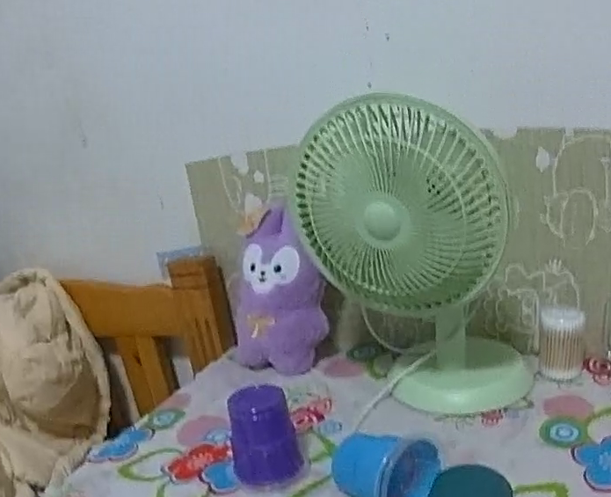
(1) what is distance of pixel (318, 353) to the camera
Solution: 75.0 cm.
(2) So is pixel (349, 383) further from the camera than 94 cm, would you say? Yes or no?
Solution: No.
(3) Estimate the camera's range to pixel (158, 155).
Solution: 82.6 cm.
(4) Tell me how far into the scene pixel (211, 186) sits, measured from the camera.
Solution: 80.0 cm.
(5) What's the distance to pixel (30, 76) from the camera position?
Solution: 89.5 cm.
(6) Between pixel (152, 290) and pixel (591, 341), which is further from where the shot was taken?
Solution: Pixel (152, 290).
(7) How far off is pixel (349, 383) from pixel (158, 155)?
Solution: 45.9 cm.
(8) how far pixel (591, 341) from pixel (30, 76)
Solution: 101.1 cm.
